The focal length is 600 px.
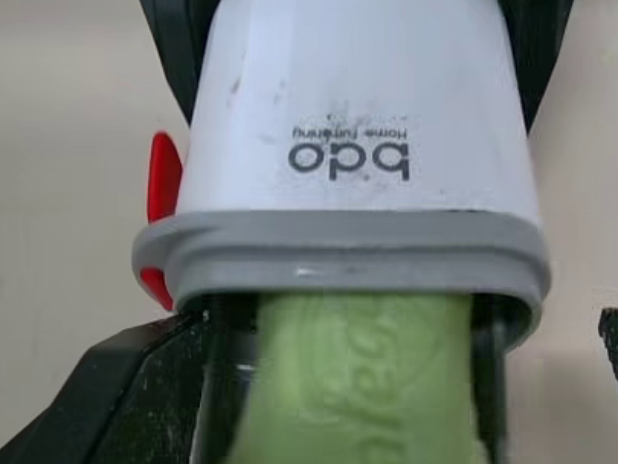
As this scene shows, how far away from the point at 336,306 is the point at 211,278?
1.9 centimetres

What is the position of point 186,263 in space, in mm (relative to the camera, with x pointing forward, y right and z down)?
(93, -19, 5)

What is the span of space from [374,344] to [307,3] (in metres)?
0.067

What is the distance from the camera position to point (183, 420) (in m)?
0.087

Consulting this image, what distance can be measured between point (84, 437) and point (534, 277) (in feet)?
0.216

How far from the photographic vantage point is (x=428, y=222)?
89 mm

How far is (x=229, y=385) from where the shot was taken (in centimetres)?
9.8

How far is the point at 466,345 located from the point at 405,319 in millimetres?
11

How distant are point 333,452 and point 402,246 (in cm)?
3.1

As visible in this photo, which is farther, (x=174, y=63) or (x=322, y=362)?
(x=174, y=63)

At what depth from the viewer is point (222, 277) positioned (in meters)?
0.090

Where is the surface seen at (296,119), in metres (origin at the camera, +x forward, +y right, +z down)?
(0.100, -0.002, -0.018)

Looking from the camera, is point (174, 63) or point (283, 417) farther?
point (174, 63)

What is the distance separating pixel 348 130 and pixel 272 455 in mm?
52

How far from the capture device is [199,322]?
9.7cm

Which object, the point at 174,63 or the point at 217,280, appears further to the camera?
the point at 174,63

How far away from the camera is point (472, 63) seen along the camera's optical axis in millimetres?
108

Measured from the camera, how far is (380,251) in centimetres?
8.8

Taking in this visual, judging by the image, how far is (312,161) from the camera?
96 millimetres

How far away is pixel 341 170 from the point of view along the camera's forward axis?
0.311ft

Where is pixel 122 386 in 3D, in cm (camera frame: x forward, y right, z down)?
(6.7, -2.1, 1.8)
